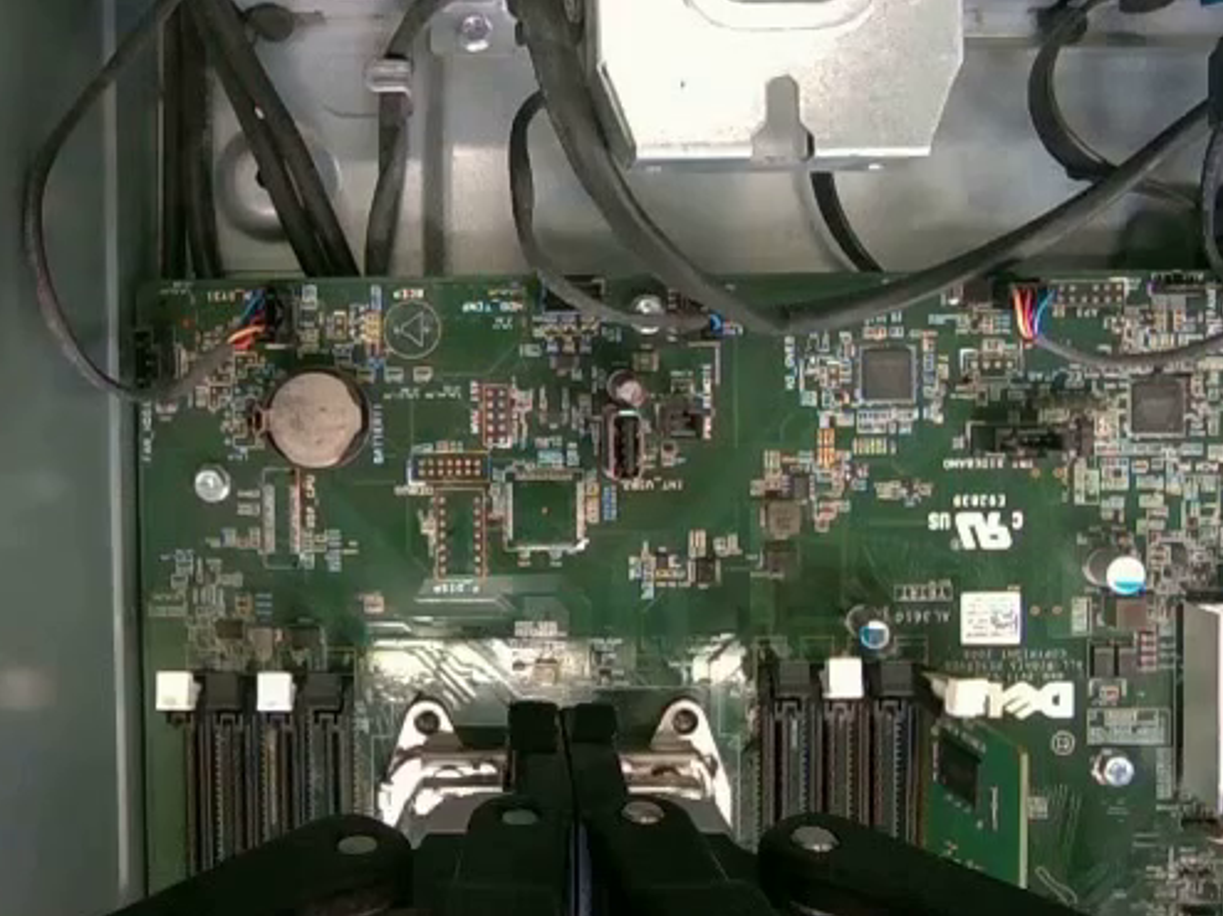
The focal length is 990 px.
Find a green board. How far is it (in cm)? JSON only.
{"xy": [912, 471], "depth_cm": 21.1}
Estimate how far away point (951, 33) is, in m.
0.13
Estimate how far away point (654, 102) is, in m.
0.13
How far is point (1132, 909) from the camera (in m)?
0.21
